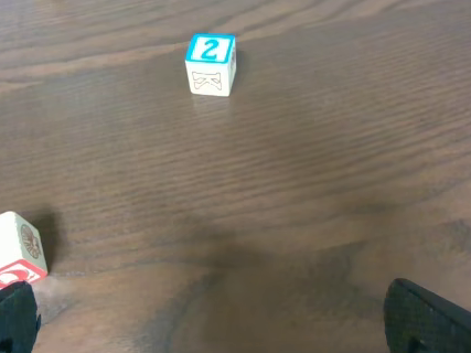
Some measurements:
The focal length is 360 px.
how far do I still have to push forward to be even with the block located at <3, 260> 72 millimetres
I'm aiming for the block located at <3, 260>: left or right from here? Left
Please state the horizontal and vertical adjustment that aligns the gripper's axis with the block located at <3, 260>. 101 millimetres to the left, 41 millimetres down
